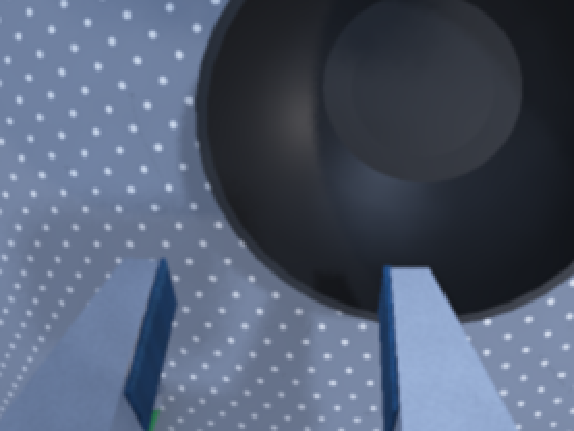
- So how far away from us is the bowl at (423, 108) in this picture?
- Relative to the camera, the bowl at (423, 108) sits at a depth of 16.0 cm.
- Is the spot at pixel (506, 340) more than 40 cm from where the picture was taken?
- No
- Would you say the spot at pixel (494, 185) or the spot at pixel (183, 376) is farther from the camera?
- In this photo, of the spot at pixel (494, 185) and the spot at pixel (183, 376), the more distant one is the spot at pixel (183, 376).
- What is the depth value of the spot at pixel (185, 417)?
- The spot at pixel (185, 417) sits 25.9 cm from the camera.
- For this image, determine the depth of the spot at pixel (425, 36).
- In camera coordinates, the spot at pixel (425, 36) has a depth of 15.0 cm.
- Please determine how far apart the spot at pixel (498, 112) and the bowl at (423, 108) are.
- The bowl at (423, 108) lies at a distance from the spot at pixel (498, 112) of about 2.1 cm.
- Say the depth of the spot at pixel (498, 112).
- From the lens, the spot at pixel (498, 112) is about 15.6 cm away.
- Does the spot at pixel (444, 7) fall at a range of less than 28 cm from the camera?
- Yes
